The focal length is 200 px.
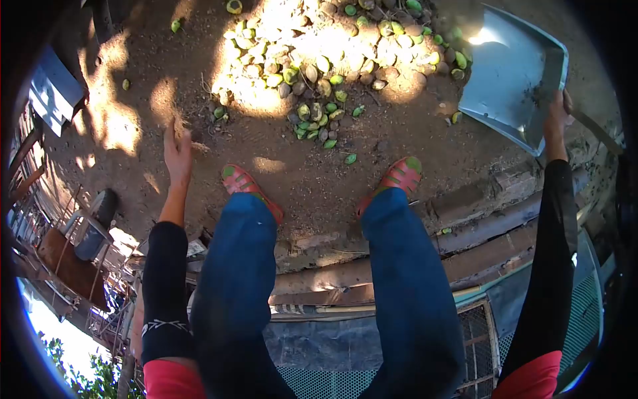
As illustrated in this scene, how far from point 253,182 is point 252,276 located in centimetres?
26.9

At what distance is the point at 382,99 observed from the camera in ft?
1.261

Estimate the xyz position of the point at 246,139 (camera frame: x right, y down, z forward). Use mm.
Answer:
(-188, -154, 471)

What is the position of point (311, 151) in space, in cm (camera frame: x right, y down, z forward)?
(-2.3, -12.2, 49.7)

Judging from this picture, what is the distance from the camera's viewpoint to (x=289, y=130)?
17.44 inches

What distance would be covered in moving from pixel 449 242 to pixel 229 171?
0.713 m

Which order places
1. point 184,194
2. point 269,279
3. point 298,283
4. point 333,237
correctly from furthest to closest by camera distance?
point 298,283 → point 333,237 → point 269,279 → point 184,194

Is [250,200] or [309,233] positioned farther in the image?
[309,233]

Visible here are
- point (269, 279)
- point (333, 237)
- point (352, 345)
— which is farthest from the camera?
point (352, 345)

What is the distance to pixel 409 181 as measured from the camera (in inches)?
19.31

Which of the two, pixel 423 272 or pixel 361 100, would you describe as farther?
pixel 361 100

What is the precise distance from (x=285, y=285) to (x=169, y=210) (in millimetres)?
544

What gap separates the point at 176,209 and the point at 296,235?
1.446 feet

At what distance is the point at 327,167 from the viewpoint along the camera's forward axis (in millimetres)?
523

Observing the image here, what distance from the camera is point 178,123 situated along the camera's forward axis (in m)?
0.424

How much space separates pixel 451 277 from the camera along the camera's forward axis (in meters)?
0.559

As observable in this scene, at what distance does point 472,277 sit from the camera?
0.625m

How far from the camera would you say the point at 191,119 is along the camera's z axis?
0.415 m

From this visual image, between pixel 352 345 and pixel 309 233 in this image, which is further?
pixel 352 345

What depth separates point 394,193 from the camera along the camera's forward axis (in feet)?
1.549

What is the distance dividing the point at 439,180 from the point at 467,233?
21.5cm

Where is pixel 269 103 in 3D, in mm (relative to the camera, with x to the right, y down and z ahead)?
(-108, -202, 379)

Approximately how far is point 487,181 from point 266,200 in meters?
0.699
